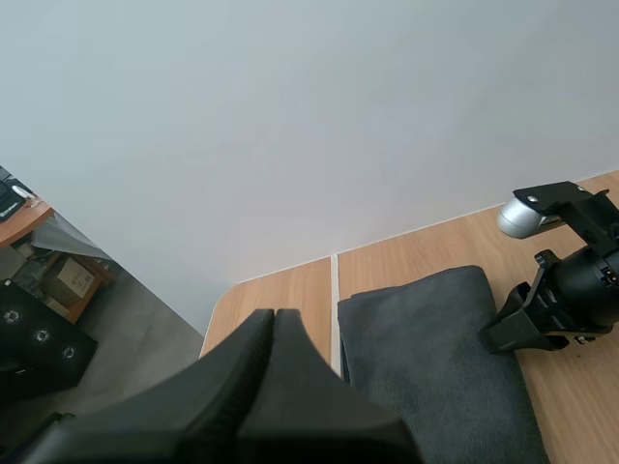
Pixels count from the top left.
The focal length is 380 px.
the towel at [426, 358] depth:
38cm
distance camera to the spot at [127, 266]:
62cm
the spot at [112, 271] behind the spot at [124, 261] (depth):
194cm
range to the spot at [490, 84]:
41cm
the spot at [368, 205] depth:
53cm
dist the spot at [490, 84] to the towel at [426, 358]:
30cm
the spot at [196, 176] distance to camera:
50cm
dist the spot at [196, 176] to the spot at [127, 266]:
24cm
